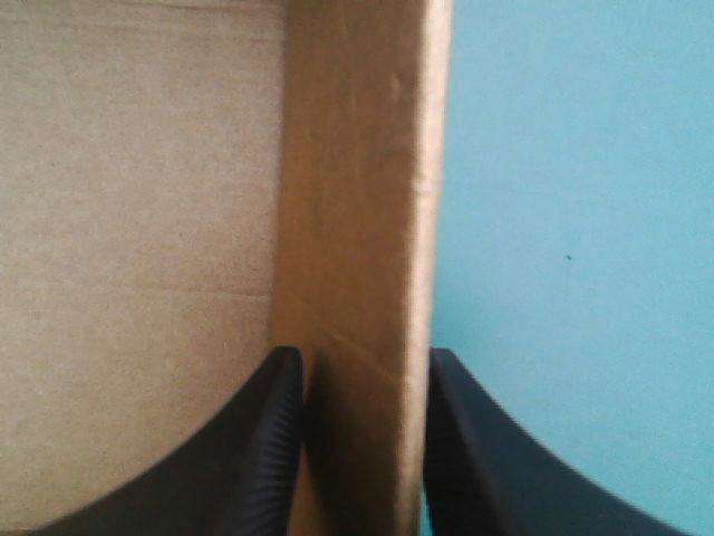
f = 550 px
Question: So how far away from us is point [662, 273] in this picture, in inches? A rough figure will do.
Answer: 7 in from the camera.

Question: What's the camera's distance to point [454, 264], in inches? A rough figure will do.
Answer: Its depth is about 7 in.

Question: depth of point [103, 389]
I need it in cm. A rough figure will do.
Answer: The camera is 17 cm from point [103, 389].

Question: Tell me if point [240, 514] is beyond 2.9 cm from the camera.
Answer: Yes

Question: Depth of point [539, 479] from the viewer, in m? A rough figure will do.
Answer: 0.07 m or so.

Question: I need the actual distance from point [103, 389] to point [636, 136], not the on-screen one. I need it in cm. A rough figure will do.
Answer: The distance is about 19 cm.

